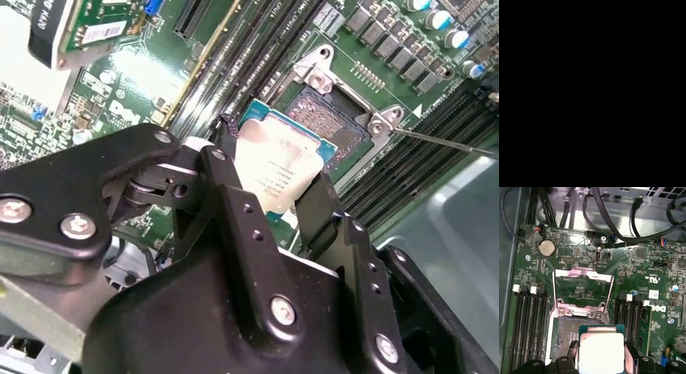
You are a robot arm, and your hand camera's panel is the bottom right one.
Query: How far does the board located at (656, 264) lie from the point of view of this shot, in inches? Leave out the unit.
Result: 8.0
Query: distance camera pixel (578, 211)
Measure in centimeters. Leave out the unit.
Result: 22.2
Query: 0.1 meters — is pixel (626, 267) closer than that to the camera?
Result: no
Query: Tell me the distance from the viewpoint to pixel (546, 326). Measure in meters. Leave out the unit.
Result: 0.196
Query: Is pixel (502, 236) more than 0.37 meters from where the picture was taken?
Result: no
